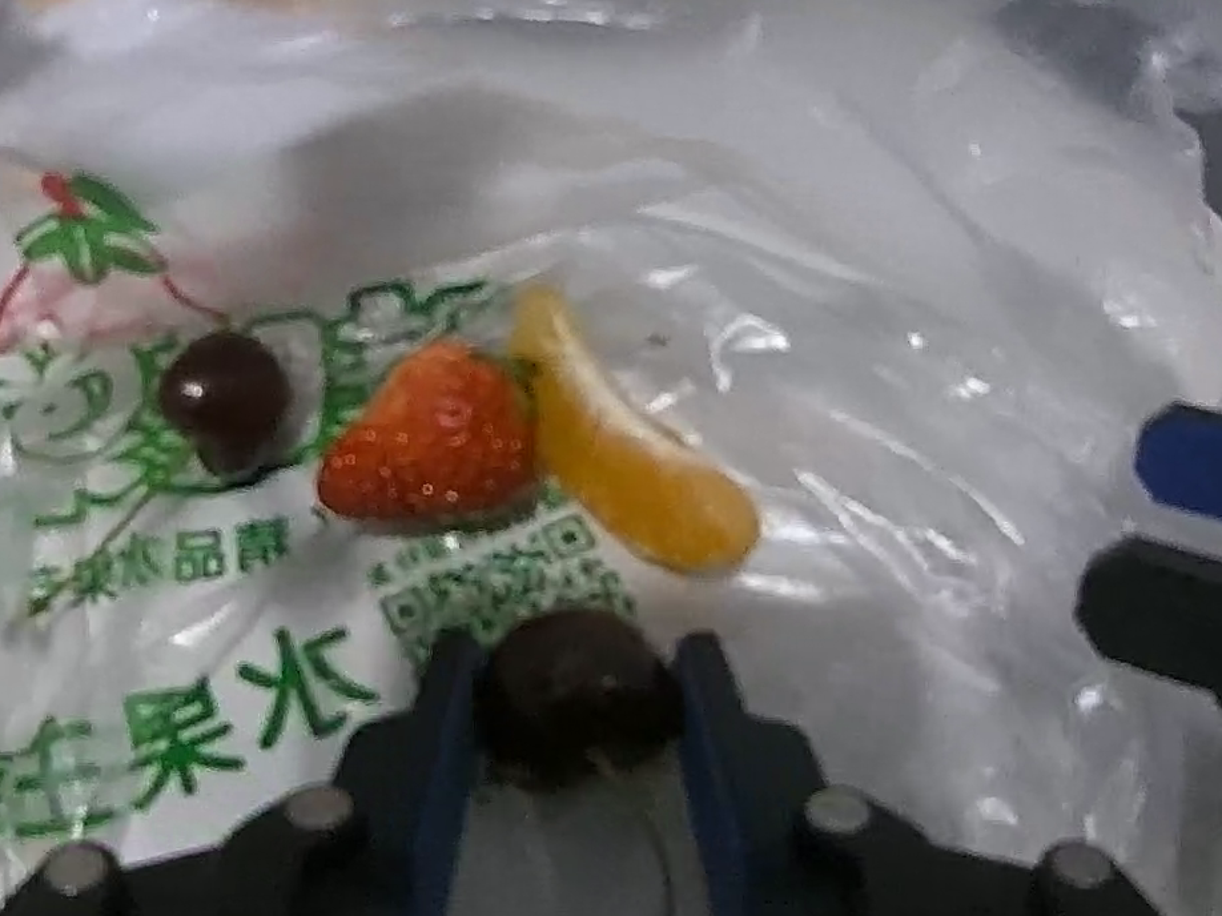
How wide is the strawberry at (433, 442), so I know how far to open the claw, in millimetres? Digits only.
35

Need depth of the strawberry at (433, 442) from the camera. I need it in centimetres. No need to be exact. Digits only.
13

